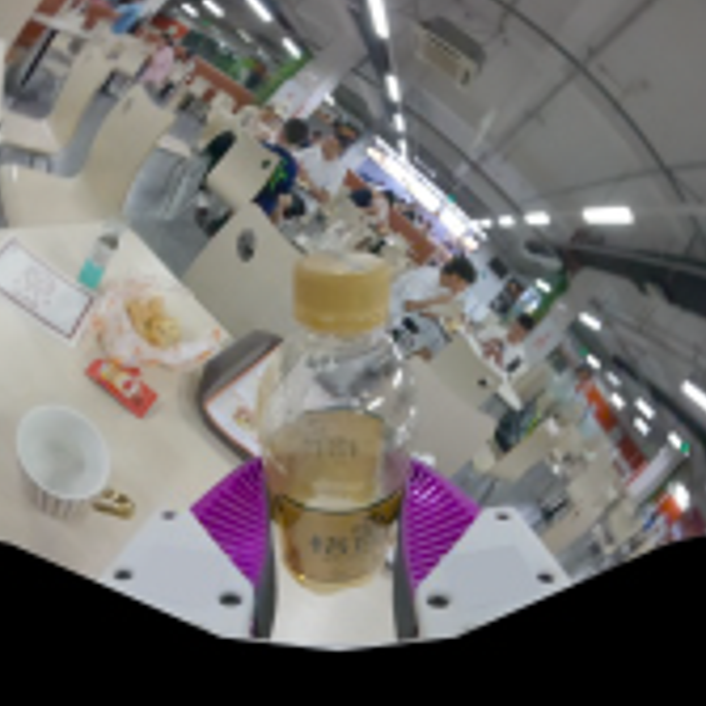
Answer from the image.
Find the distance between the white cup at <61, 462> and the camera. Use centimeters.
Roughly 22.5 cm
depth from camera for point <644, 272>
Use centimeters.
Roughly 352.3 cm
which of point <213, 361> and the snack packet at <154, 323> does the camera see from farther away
Point <213, 361>
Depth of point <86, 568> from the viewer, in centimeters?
Roughly 18.8 cm
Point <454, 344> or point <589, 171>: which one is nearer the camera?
Point <454, 344>
